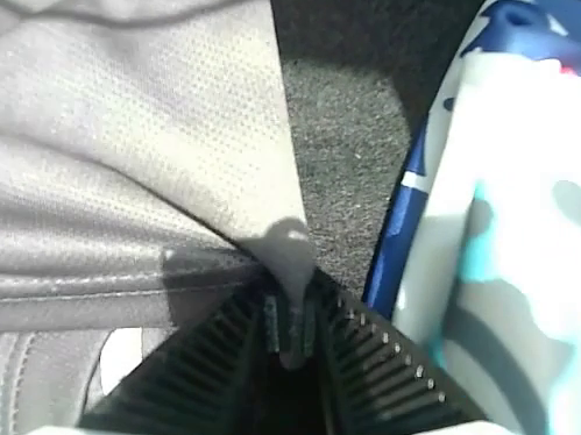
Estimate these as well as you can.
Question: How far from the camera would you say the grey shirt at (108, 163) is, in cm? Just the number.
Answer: 13.2

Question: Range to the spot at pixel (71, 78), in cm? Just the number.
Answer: 12.9

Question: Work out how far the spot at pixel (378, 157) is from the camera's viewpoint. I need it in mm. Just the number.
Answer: 155

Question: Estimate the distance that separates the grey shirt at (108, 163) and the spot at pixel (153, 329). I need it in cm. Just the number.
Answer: 4.6

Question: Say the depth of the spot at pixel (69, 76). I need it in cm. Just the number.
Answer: 12.9

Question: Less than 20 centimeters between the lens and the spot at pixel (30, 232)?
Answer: Yes

